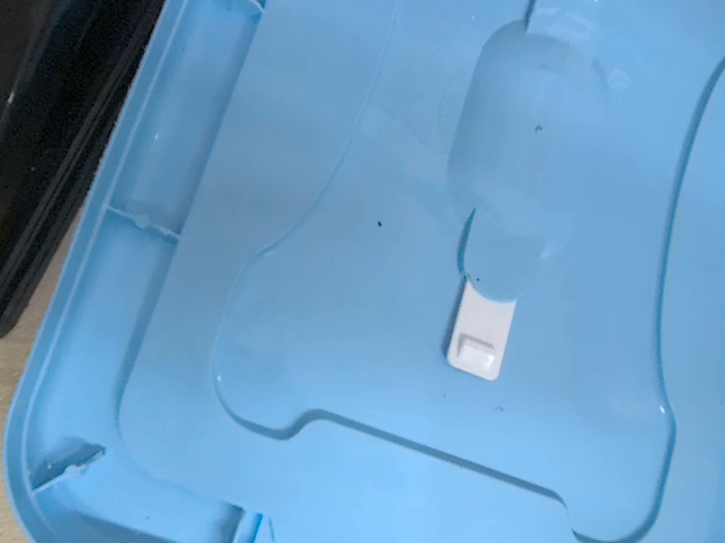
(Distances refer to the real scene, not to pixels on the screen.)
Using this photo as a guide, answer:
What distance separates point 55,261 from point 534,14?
7.07 inches

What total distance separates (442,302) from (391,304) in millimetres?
17

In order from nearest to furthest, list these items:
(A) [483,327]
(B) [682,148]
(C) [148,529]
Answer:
(C) [148,529] < (A) [483,327] < (B) [682,148]

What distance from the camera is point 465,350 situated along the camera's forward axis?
20.1cm

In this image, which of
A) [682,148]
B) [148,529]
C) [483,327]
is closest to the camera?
[148,529]

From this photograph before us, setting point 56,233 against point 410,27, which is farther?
point 410,27

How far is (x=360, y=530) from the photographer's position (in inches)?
7.38

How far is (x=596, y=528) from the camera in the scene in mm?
201

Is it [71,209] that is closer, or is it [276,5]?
[71,209]

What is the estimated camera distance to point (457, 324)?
203 mm

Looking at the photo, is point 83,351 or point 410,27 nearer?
point 83,351

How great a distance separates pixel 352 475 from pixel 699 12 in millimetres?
211

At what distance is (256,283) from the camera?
0.195 metres

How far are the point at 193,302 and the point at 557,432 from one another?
0.124 meters

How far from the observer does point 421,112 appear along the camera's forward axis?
0.703ft

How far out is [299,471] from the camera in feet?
0.615

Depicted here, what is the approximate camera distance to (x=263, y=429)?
18.8 cm

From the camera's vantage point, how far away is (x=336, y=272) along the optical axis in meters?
0.200

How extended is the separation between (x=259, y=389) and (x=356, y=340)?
33 millimetres

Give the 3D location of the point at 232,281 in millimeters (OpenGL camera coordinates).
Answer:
(-39, -3, -193)

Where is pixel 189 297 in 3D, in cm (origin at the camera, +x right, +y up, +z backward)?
(-5.2, -0.8, -19.0)

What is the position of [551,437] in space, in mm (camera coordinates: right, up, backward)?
(63, -52, -203)

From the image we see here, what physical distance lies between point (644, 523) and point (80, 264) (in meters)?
0.196
